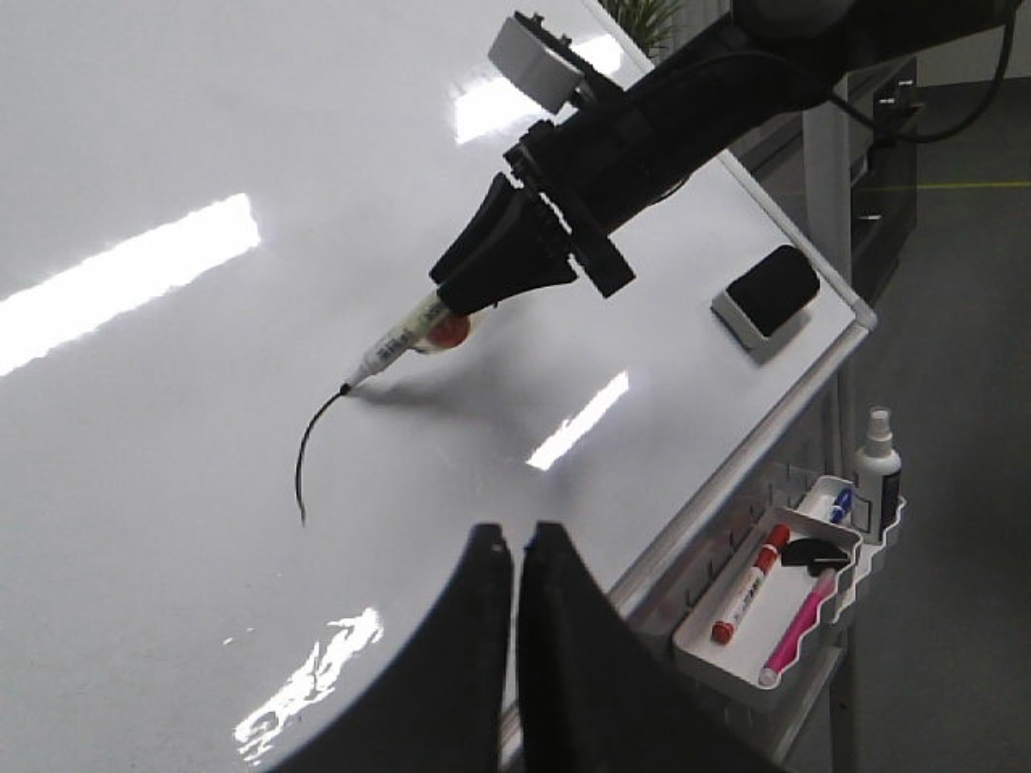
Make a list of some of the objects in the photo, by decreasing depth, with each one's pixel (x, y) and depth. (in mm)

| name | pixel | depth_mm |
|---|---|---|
| blue marker | [840, 508] | 794 |
| white plastic bottle | [877, 464] | 706 |
| black plastic object | [815, 554] | 699 |
| red marker | [745, 593] | 661 |
| pink marker | [806, 617] | 628 |
| white tray | [732, 670] | 591 |

